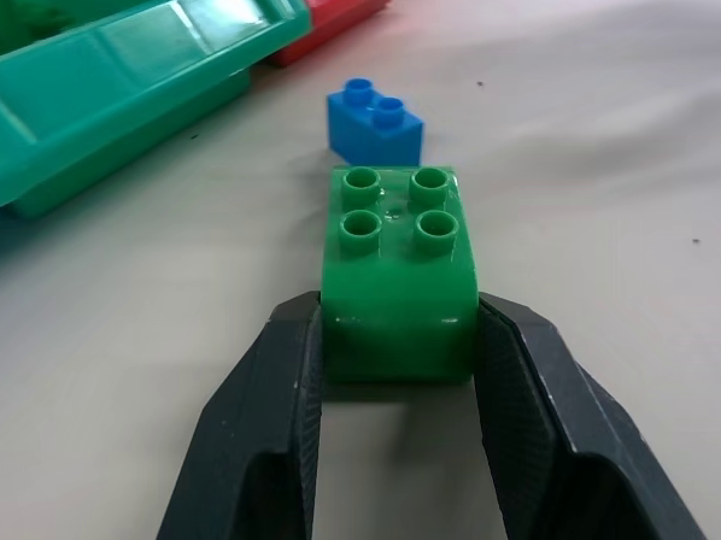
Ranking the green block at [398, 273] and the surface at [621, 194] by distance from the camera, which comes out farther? the surface at [621, 194]
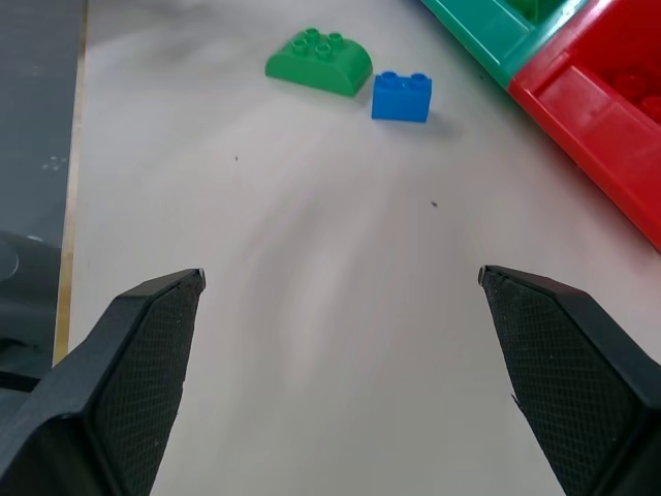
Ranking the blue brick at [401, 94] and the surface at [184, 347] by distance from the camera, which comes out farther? the blue brick at [401, 94]
